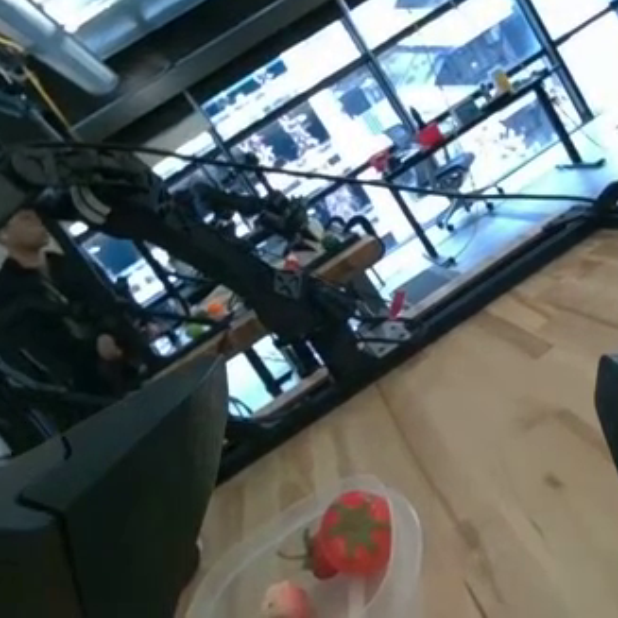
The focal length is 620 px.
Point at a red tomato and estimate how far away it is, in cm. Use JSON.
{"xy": [356, 524], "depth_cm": 40.8}
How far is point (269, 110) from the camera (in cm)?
409.0
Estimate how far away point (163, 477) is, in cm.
7.9
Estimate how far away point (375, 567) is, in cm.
40.1
